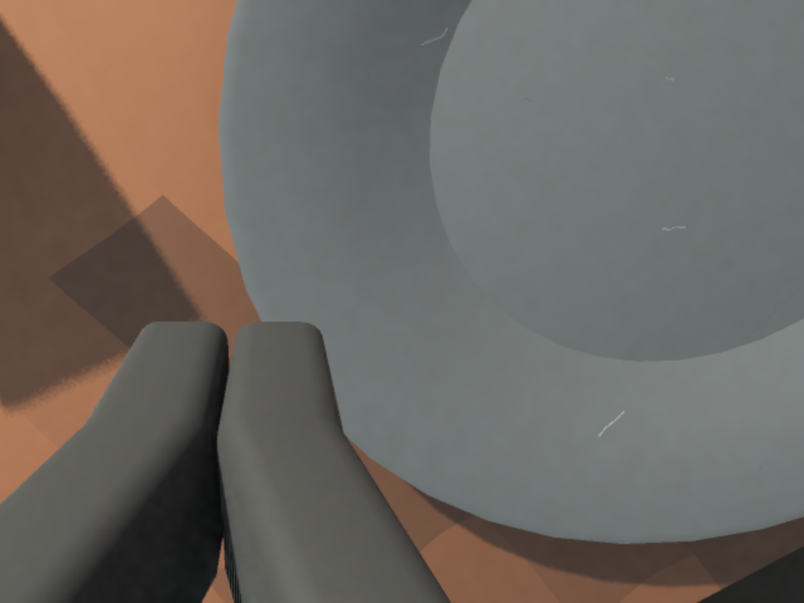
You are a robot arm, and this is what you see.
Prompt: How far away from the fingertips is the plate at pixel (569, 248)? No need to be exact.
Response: 5 inches.

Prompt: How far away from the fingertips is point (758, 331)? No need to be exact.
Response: 7 inches.

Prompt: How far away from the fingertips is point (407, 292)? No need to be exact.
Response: 5 inches.

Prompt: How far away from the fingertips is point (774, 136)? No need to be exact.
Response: 6 inches.

